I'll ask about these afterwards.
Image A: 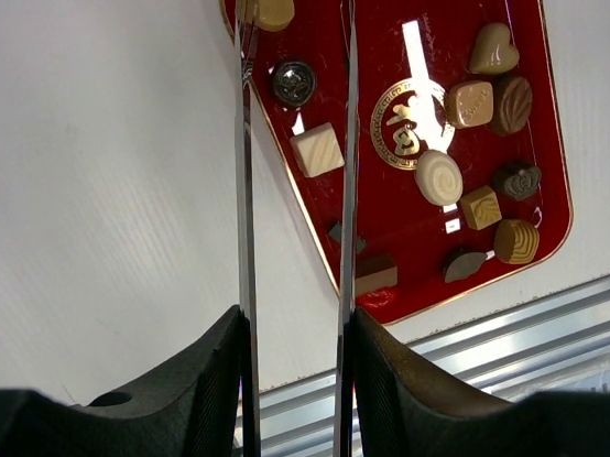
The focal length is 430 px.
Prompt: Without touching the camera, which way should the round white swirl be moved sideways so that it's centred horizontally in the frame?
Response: left

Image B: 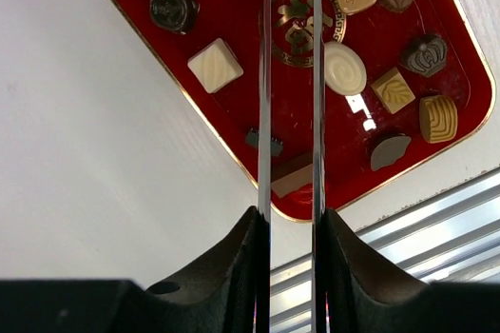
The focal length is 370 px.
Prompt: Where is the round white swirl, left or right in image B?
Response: right

